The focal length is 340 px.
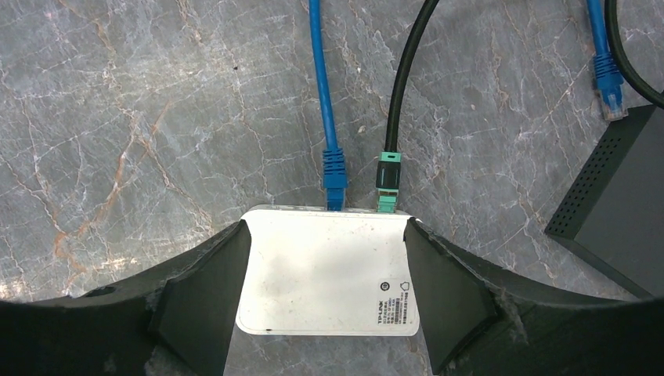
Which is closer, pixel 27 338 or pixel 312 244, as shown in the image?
pixel 27 338

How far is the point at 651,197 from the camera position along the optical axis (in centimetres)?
20.9

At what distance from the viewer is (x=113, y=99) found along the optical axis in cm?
18.9

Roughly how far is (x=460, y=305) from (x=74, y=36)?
229 mm

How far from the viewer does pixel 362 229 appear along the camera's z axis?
18.5cm

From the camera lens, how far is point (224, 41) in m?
0.194

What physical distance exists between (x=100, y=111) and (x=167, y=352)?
6.58 inches

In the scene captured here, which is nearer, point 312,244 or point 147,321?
point 147,321

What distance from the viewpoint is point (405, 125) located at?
8.33 inches

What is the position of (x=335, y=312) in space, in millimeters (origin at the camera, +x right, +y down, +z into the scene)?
(3, 69, 187)

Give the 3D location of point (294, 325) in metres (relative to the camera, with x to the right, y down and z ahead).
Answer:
(-0.020, 0.075, 0.185)

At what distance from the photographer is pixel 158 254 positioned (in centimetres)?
19.7

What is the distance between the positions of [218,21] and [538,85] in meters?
0.205

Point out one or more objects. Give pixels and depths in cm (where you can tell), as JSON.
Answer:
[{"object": "black cable", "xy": [388, 172]}, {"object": "blue cable", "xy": [334, 168]}, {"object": "switch", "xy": [329, 270], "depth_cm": 18.5}, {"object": "black box", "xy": [618, 212], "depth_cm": 20.6}]

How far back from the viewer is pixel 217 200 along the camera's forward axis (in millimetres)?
200

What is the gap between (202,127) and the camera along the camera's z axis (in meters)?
0.196

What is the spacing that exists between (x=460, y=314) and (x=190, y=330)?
7.0 centimetres

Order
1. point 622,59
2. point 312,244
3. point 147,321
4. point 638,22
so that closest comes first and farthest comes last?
1. point 147,321
2. point 312,244
3. point 622,59
4. point 638,22
